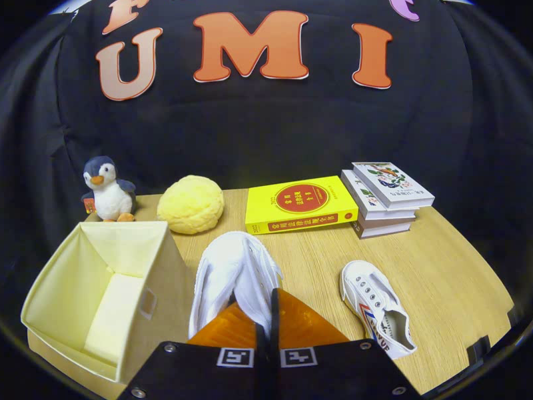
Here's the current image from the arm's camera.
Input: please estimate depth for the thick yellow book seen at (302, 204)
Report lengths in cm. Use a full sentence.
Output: Relative to the camera, the thick yellow book seen at (302, 204) sits at a depth of 51.1cm.
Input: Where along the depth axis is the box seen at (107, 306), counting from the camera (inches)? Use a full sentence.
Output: The camera is separated from the box seen at (107, 306) by 10.9in.
